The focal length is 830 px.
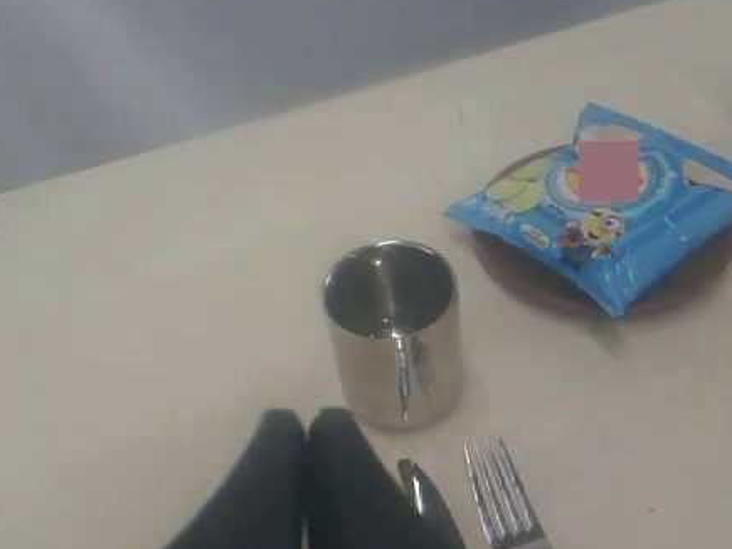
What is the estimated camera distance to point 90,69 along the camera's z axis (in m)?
0.973

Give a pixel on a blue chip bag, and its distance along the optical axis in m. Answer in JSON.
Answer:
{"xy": [613, 204], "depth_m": 0.472}

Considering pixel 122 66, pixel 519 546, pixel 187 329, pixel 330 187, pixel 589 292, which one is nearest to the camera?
pixel 519 546

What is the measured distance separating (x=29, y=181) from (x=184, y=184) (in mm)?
494

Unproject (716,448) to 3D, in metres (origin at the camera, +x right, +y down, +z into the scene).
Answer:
(0.169, 0.085, 0.419)

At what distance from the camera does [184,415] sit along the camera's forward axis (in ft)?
1.564

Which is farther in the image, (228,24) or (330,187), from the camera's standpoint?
(228,24)

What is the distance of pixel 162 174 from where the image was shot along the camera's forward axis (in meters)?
0.653

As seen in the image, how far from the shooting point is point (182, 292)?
55.1 centimetres

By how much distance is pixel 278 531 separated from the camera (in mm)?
81

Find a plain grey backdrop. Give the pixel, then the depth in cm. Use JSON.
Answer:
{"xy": [199, 15], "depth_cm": 97.9}

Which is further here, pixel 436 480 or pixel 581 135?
pixel 581 135

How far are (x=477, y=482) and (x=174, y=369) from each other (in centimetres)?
19.7

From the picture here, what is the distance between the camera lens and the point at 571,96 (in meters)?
0.647

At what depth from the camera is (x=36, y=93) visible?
38.10 inches

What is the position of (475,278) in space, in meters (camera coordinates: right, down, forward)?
(0.068, 0.003, 0.522)

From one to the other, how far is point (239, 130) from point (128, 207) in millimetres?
117

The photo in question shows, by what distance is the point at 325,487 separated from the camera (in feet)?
0.304

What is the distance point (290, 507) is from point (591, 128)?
491mm
